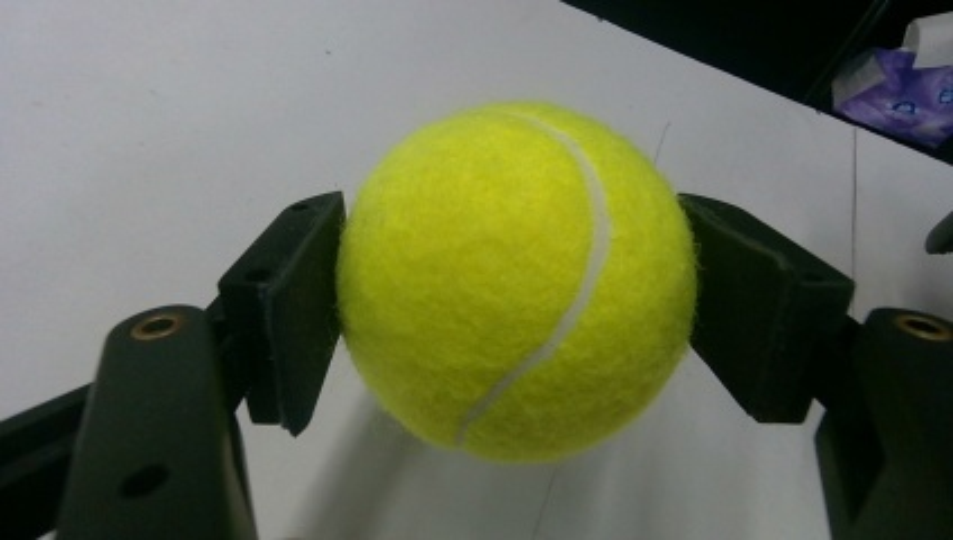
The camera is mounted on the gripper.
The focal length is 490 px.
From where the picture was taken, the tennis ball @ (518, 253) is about 0.073 metres away.
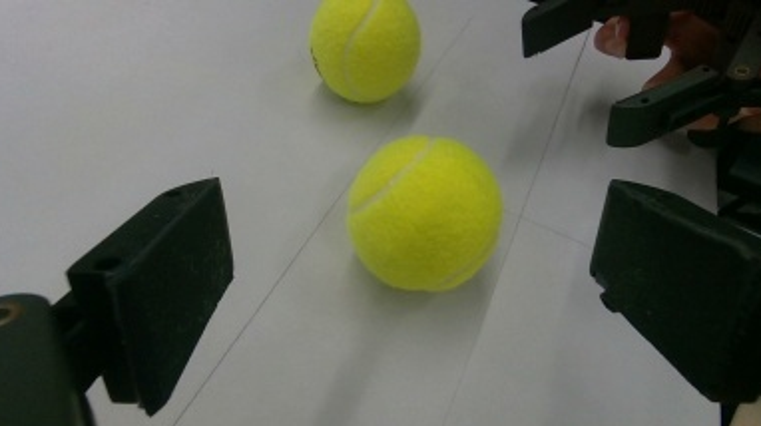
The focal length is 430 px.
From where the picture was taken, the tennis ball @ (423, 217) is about 0.158 metres away.
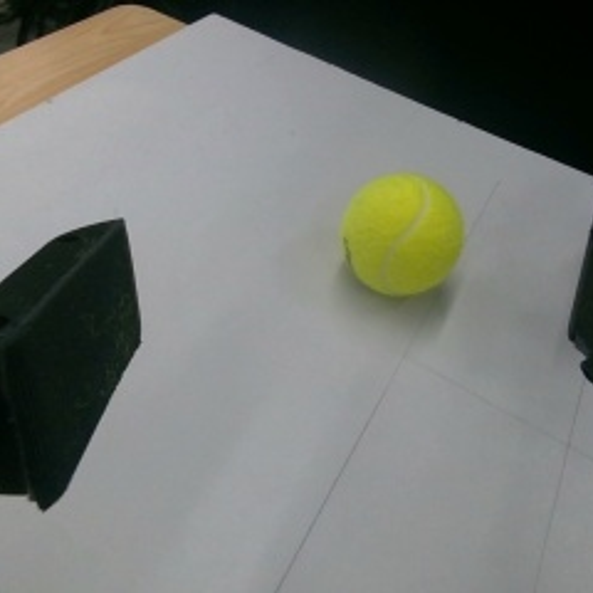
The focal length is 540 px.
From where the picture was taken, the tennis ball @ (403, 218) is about 0.266 metres away.
